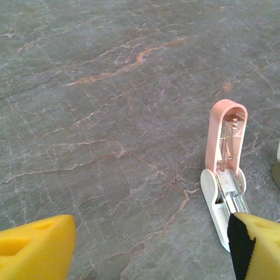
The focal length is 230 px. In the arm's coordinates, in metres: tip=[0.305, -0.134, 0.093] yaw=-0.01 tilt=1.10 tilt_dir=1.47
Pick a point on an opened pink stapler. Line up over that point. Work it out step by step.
Opened pink stapler: at (225, 157)
Spot straight below the gripper: (133, 260)
Gap right in the picture: about 0.065 m
Gap up in the picture: about 0.067 m
Picture right, in the arm's axes = (cos(yaw), sin(yaw)) = (cos(-0.01), sin(-0.01)) = (1.000, -0.010)
Picture up, in the arm's axes = (-sin(yaw), cos(yaw)) = (0.010, 1.000)
Move = gap right * picture right + gap up * picture up = 0.065 * (1.000, -0.010) + 0.067 * (0.010, 1.000) = (0.066, 0.066) m
Goal = tip + move = (0.305, -0.134) + (0.066, 0.066) = (0.371, -0.068) m
Distance to move = sqrt(0.066^2 + 0.066^2) = 0.093 m
Lined up to begin with (within 0.02 m)? 0.093 >= 0.02, so no
